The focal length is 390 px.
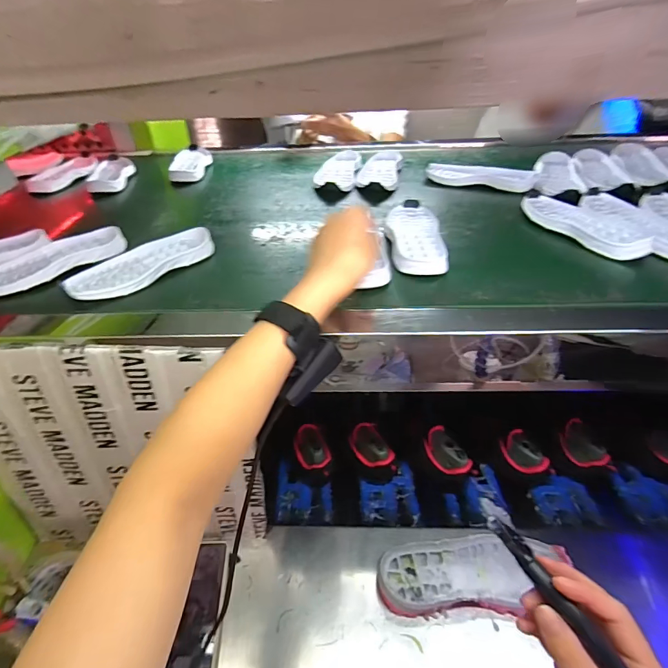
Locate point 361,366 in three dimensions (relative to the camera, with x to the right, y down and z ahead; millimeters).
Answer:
(58, 69, 842)

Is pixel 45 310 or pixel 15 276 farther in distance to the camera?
pixel 15 276

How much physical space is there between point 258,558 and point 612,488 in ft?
1.930

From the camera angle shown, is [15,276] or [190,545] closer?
[190,545]

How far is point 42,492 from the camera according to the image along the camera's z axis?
1.672 ft

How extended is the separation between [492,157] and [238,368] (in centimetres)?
82.5

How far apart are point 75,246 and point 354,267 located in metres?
0.437

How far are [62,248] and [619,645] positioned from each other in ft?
2.371

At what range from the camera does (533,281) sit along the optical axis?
48.1 centimetres

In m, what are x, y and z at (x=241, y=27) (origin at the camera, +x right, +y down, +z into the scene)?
(-0.023, -0.077, 0.094)

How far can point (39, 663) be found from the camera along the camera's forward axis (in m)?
0.174

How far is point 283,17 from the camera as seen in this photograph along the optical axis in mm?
94

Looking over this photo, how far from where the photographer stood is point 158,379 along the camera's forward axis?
411 mm

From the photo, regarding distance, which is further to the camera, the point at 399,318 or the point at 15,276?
the point at 15,276

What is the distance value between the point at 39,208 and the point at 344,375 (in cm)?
75.5

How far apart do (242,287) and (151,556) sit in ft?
1.072

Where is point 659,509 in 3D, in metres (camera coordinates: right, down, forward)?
(0.517, 0.280, 0.654)

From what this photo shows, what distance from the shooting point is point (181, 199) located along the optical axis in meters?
1.025

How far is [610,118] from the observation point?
3.818ft

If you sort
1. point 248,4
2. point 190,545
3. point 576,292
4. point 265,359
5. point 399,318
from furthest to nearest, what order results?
point 576,292, point 399,318, point 265,359, point 190,545, point 248,4

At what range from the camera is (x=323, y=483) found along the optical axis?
0.684m

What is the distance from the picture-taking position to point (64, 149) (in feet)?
3.152

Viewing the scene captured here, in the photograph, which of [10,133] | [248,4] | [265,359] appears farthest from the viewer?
[10,133]
